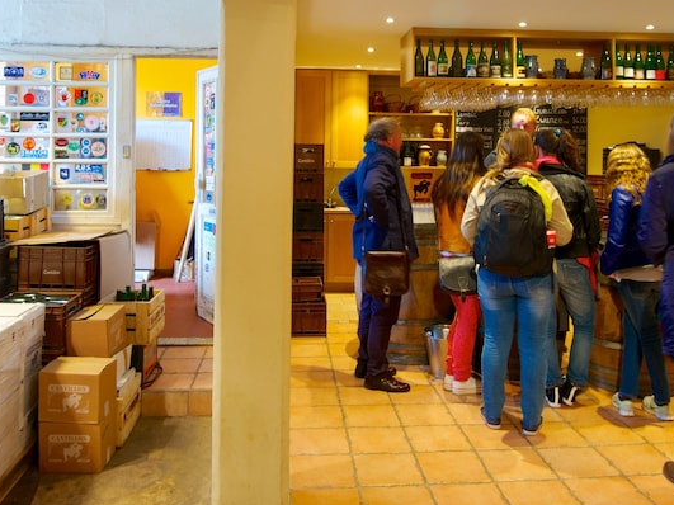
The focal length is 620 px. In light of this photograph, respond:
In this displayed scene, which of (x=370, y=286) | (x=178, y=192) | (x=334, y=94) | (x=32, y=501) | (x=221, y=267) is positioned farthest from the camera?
(x=178, y=192)

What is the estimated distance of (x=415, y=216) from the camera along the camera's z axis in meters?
5.09

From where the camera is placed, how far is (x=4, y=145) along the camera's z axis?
17.3 ft

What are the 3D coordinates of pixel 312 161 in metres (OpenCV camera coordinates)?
(-0.21, -0.81, 5.50)

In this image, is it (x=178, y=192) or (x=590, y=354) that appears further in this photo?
(x=178, y=192)

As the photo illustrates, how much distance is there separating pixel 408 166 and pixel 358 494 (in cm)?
486

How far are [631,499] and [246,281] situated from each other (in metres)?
1.97

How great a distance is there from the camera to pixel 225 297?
2.50 m

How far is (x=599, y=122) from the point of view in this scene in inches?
284

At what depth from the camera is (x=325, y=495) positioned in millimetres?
2858

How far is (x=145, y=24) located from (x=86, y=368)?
10.2 ft

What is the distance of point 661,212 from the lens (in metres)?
2.69

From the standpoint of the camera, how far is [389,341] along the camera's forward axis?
14.5 ft

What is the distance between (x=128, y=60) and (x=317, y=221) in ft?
6.95

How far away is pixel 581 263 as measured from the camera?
3659mm

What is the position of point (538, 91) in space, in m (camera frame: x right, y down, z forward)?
(1.89, -1.51, 5.76)

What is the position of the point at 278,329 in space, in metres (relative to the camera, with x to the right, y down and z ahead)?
(-0.24, 0.31, 2.55)

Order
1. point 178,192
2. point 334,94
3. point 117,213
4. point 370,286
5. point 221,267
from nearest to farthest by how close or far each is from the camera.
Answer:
point 221,267
point 370,286
point 117,213
point 334,94
point 178,192

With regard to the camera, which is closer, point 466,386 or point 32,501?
point 32,501

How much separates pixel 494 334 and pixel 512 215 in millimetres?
675

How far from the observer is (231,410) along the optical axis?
2577 mm

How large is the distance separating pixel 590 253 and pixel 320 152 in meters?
2.62

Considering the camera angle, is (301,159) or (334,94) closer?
(301,159)
